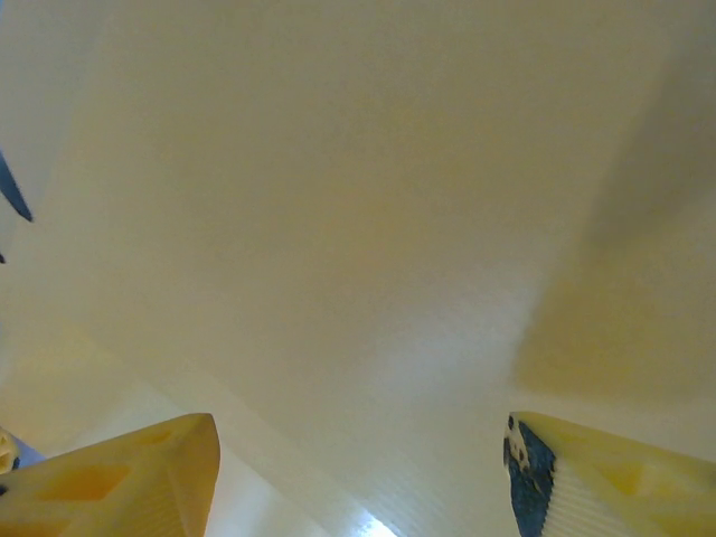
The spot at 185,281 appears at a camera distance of 13 centimetres.
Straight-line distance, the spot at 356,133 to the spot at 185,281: 8 centimetres.
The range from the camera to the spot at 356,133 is 9 centimetres.
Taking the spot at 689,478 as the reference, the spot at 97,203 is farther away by 7 centimetres.
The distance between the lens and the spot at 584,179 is 8 centimetres.
